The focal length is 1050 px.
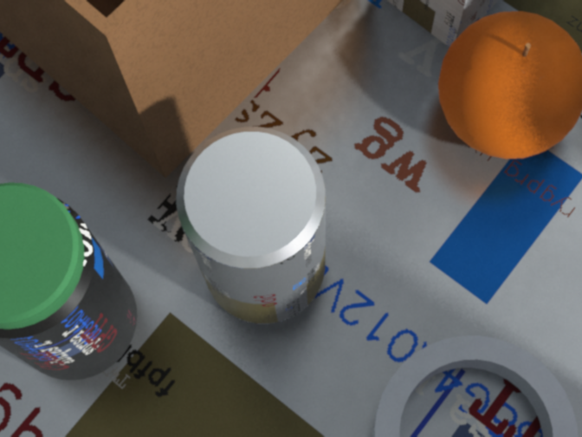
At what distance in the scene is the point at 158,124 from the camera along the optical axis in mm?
535

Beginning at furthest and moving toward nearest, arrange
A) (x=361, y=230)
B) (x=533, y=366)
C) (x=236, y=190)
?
(x=361, y=230) → (x=533, y=366) → (x=236, y=190)

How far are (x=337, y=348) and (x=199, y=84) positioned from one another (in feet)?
0.515

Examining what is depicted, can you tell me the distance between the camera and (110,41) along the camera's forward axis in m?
0.437

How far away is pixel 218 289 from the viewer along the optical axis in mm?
515

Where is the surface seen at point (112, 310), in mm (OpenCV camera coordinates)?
(-86, 44, 504)

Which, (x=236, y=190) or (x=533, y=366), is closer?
(x=236, y=190)

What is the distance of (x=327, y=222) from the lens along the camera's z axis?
22.94 inches

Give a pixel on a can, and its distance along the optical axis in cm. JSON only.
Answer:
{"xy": [255, 222], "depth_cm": 45.6}

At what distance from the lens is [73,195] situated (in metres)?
0.592

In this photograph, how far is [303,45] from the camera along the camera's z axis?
616 millimetres

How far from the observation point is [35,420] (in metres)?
0.554

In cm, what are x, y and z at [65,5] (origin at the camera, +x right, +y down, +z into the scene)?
(-9.5, -9.0, 44.4)

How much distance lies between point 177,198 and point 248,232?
36 mm

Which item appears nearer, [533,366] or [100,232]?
[533,366]

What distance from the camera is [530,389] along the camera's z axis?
53.4 centimetres

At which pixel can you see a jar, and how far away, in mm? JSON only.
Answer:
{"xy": [35, 281], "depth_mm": 435}

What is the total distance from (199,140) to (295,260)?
154mm

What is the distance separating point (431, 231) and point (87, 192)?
19.4cm
